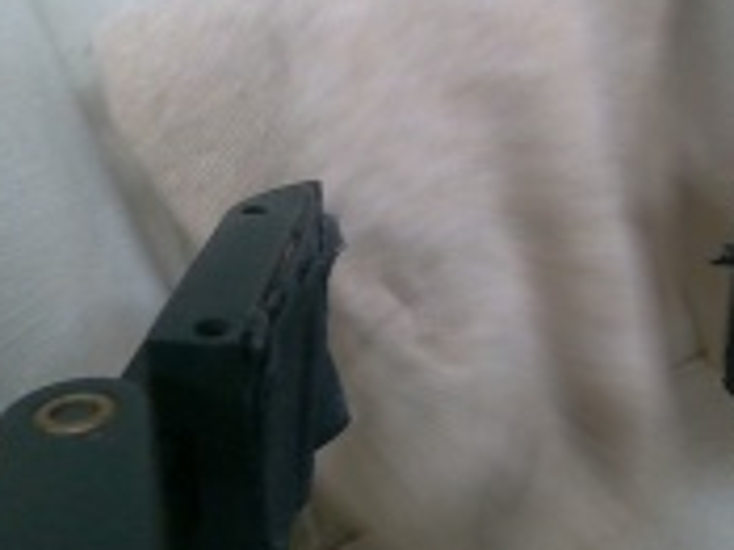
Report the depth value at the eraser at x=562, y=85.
I don't see an eraser.
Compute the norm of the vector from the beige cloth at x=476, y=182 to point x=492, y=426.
About 4.5 cm.
